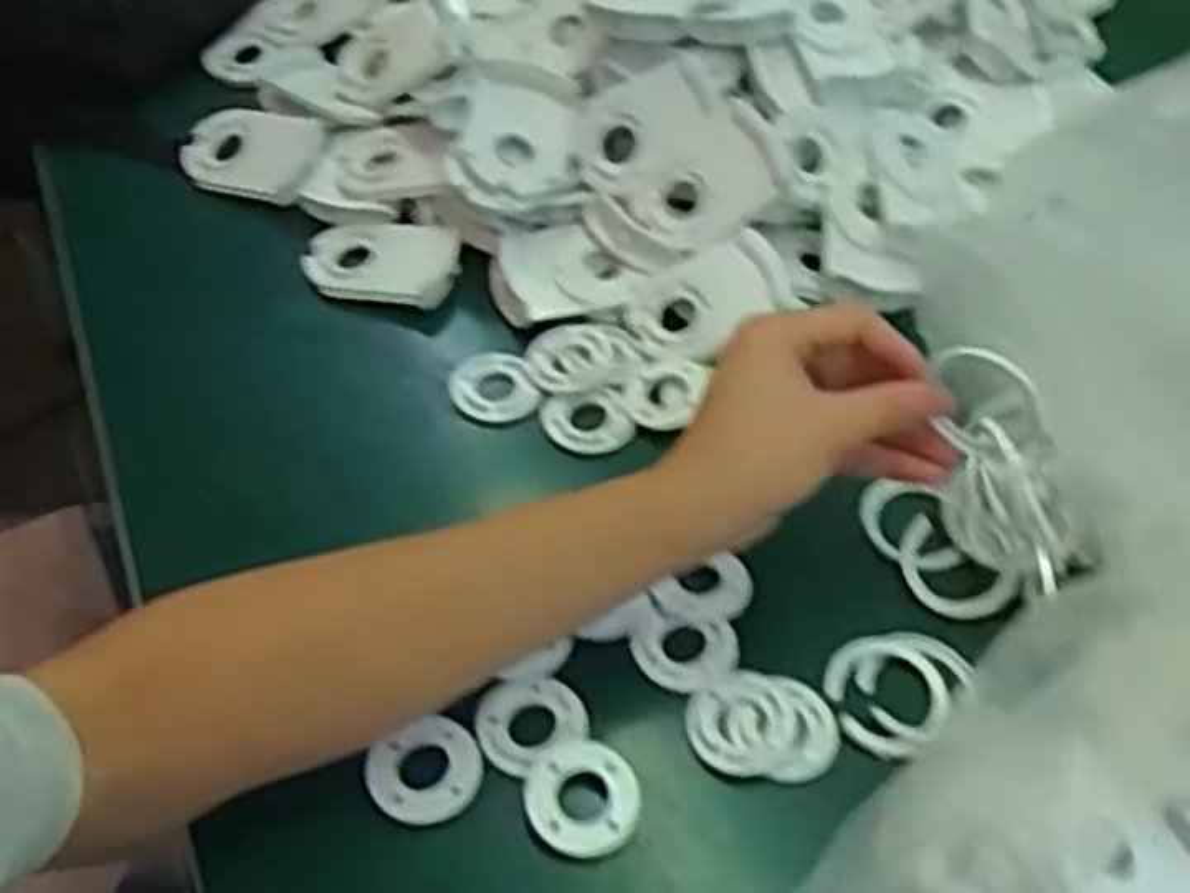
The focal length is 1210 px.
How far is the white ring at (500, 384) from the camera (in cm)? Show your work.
Opposite edges: (447, 392), (541, 392)
Actual span ~ 4.8 cm
Span in pixels = 541 - 447 = 94 px
Depth = focal length * actual span / span in pixels = 1210 * 4.8 / 94 = 61.8 cm
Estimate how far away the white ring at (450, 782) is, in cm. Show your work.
Opposite edges: (364, 770), (483, 770)
Actual span ~ 4.8 cm
Span in pixels = 483 - 364 = 119 px
Depth = focal length * actual span / span in pixels = 1210 * 4.8 / 119 = 48.8 cm
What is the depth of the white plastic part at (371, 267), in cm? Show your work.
Opposite edges: (300, 260), (460, 270)
Actual span ~ 8.8 cm
Span in pixels = sqrt((460 - 300)**2 + (270 - 260)**2) = 160 px
Depth = focal length * actual span / span in pixels = 1210 * 8.8 / 160 = 66.5 cm
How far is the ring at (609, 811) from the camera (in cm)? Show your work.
Opposite edges: (581, 739), (581, 859)
Actual span ~ 4.8 cm
Span in pixels = 859 - 739 = 120 px
Depth = focal length * actual span / span in pixels = 1210 * 4.8 / 120 = 48.4 cm
